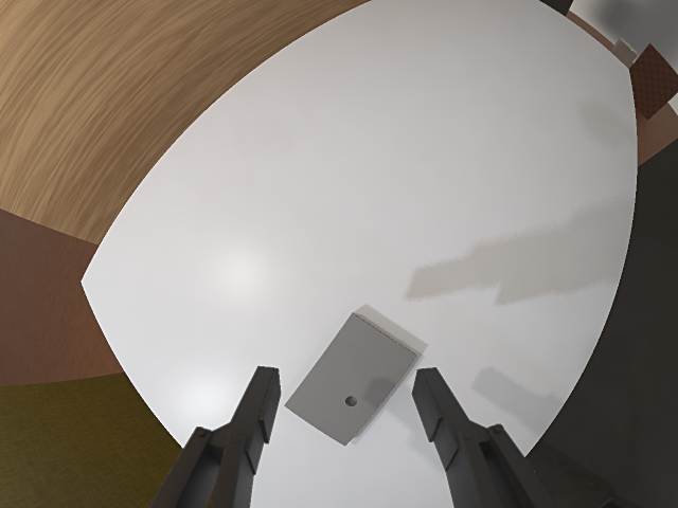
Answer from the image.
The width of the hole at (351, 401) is 1 cm.
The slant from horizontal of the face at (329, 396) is 0°.
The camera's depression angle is 77°.
